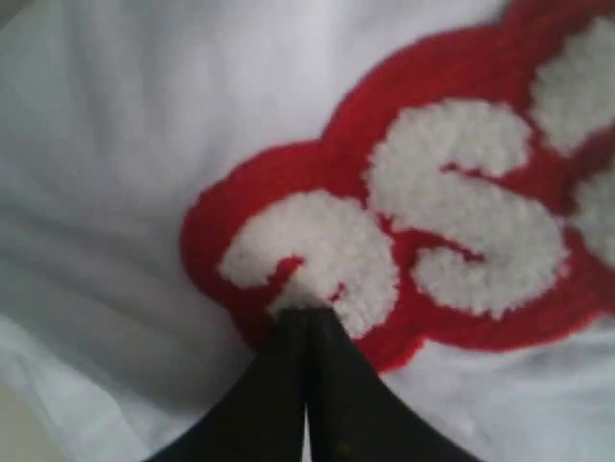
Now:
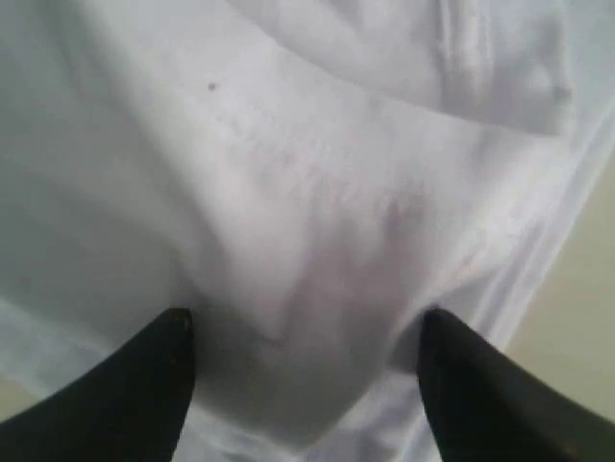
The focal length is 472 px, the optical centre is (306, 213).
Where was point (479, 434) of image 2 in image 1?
on the gripper
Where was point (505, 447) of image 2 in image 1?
on the gripper
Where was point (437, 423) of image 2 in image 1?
on the gripper
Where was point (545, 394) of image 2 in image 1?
on the gripper
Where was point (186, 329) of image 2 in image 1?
on the gripper
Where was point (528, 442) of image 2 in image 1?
on the gripper
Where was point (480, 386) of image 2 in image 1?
on the gripper
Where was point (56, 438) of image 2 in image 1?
on the gripper
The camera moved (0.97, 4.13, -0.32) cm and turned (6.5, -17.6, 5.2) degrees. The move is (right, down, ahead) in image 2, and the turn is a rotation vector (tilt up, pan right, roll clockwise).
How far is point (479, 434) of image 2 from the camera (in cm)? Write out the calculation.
Same point in image 1: it moves with the camera, so can't triangulate
Depth by eye ≈ 8.6 cm
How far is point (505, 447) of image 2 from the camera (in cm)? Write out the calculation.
Same point in image 1: it moves with the camera, so can't triangulate
Depth by eye ≈ 7.5 cm
